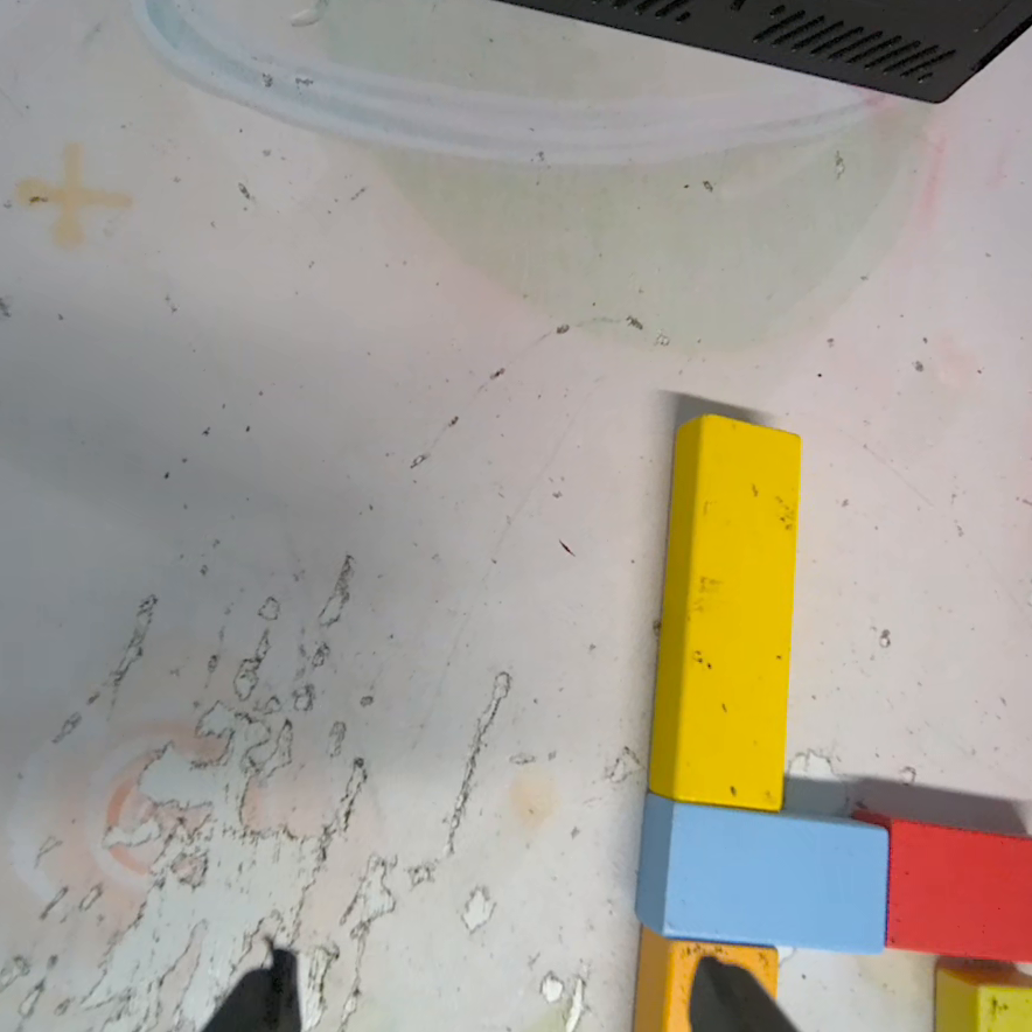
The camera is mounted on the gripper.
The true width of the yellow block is 3.3 cm.
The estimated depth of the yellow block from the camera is 19.4 cm.
